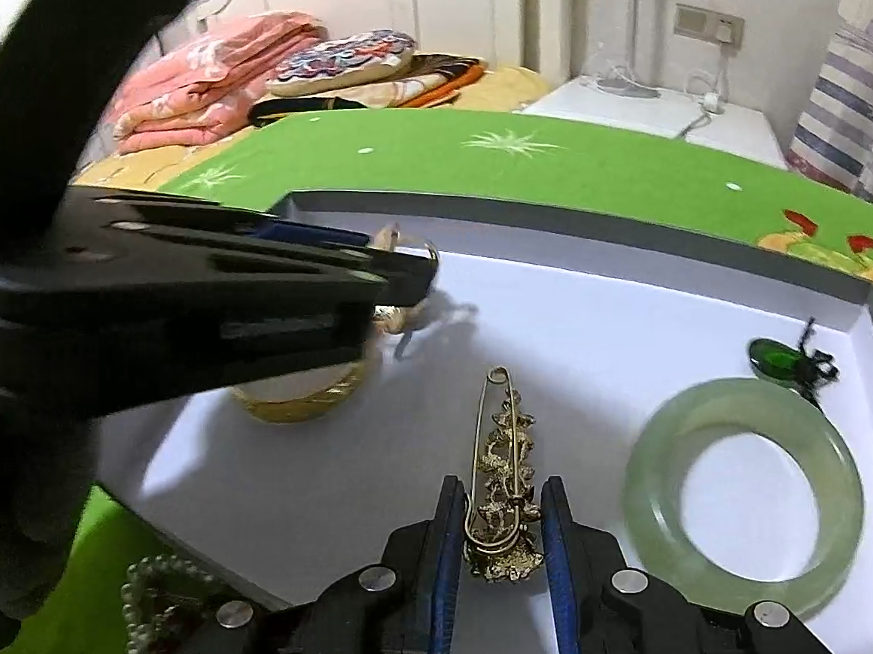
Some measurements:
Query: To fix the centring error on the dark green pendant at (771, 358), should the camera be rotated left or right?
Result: right
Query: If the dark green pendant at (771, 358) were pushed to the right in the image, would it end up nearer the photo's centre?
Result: no
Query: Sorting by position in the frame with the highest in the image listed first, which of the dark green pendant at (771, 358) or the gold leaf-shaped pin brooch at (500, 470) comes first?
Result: the dark green pendant
